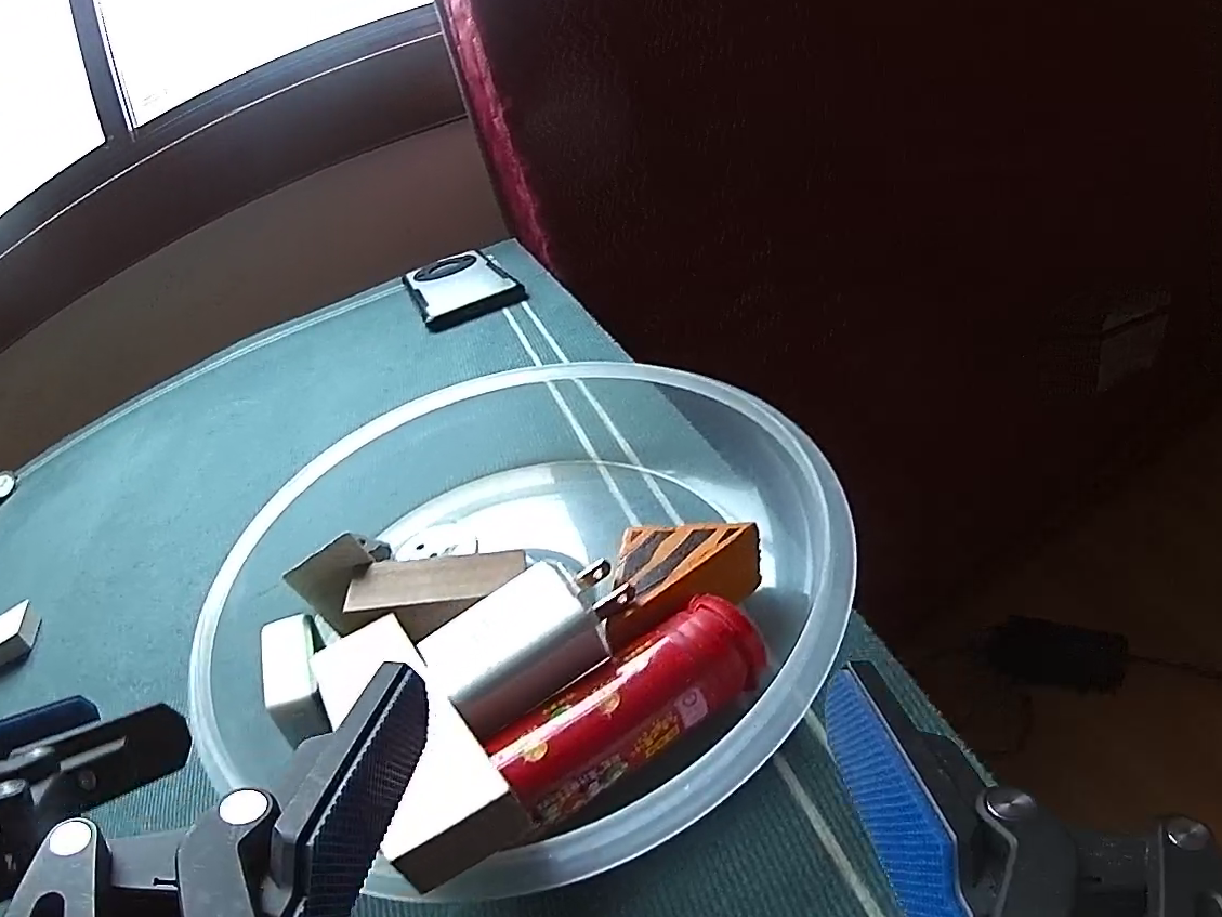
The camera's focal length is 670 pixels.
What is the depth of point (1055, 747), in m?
0.73
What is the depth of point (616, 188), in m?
0.52
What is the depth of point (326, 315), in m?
0.56
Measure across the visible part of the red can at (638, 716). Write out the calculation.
Real size ≈ 2.7 cm
Edges: (602, 664), (662, 751)
Apparent size = √((662 − 602)² + (751 − 664)²) = 106 px
